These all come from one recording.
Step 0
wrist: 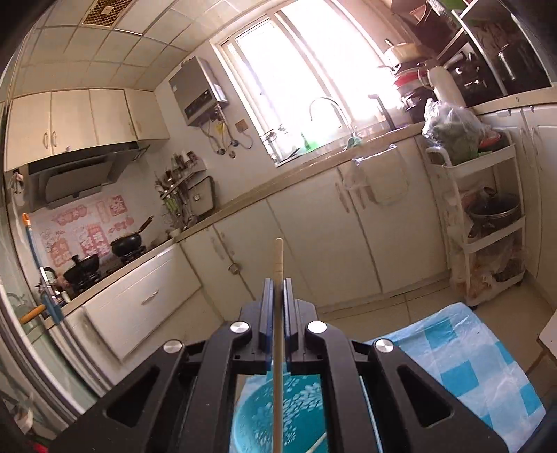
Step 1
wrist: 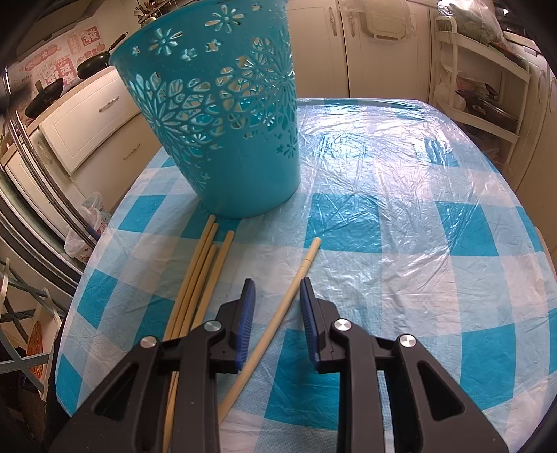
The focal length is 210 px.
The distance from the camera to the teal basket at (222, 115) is 10 cm.
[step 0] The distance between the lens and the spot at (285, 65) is 127 cm.
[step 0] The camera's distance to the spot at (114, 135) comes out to 116 cm.
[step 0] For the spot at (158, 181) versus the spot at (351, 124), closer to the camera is the spot at (351, 124).
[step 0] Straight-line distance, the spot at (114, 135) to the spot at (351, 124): 173 cm.
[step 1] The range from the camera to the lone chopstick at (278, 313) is 12 cm.
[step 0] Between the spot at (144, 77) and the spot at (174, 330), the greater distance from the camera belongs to the spot at (144, 77).
